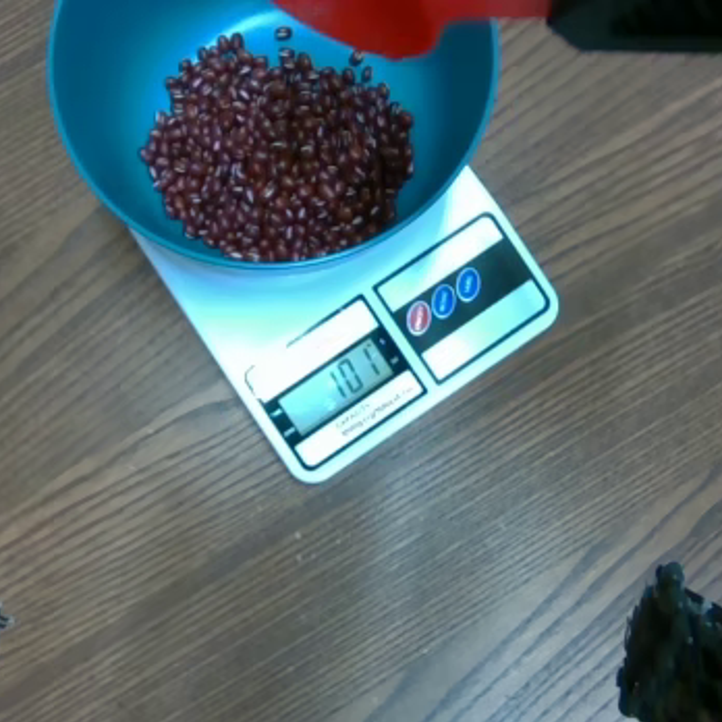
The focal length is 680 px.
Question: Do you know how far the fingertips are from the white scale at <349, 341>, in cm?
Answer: 22.6

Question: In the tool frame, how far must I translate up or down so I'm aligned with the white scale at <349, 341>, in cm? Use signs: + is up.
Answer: -5.2

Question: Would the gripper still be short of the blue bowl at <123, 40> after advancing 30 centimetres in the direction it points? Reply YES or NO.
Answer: NO.

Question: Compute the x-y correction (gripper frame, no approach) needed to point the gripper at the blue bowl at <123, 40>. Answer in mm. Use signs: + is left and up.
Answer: (85, 75)

